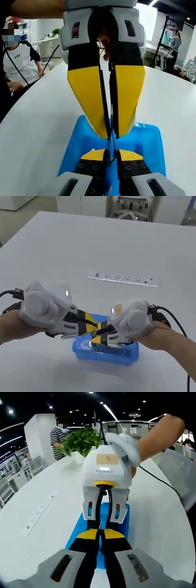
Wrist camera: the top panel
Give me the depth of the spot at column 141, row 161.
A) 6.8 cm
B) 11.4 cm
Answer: A)
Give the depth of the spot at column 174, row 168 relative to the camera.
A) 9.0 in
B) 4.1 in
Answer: B)
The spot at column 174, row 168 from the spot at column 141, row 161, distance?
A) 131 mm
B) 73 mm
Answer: A)
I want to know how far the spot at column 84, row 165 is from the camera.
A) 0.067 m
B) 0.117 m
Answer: A)
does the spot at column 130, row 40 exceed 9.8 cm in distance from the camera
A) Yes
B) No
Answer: B)
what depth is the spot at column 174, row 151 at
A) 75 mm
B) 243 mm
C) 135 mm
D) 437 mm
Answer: C)
